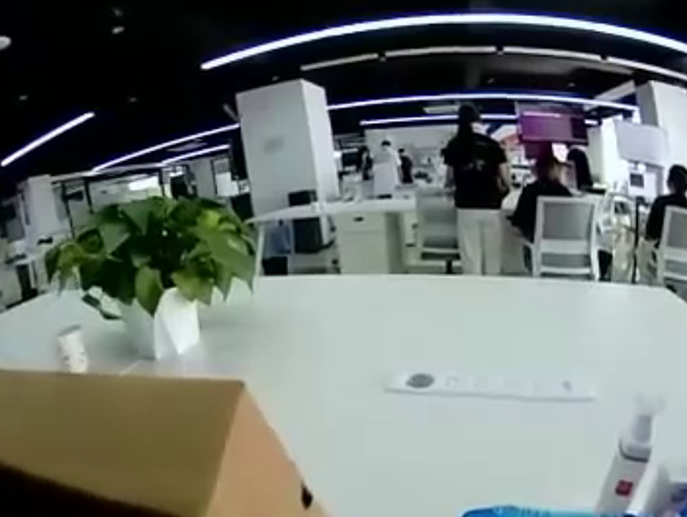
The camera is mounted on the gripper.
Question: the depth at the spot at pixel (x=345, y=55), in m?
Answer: 4.999

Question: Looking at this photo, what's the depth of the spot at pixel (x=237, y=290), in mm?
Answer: 1117

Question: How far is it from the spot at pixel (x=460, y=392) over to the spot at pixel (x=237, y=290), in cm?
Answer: 76.3

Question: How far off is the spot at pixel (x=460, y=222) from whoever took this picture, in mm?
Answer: 2801

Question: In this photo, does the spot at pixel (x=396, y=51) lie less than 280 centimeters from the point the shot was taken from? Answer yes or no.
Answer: No

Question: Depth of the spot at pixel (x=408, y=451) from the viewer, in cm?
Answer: 39.6

